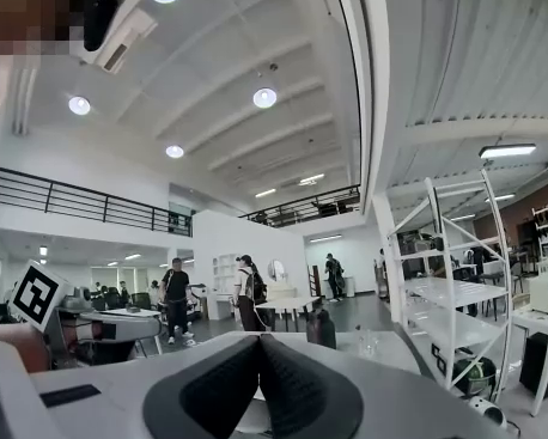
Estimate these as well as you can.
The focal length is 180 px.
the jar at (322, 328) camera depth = 0.674 meters
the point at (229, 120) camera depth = 5.673 meters
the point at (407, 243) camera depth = 2.192 meters
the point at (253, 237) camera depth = 4.918 meters
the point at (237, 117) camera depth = 5.639 meters
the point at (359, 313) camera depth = 3.478 meters
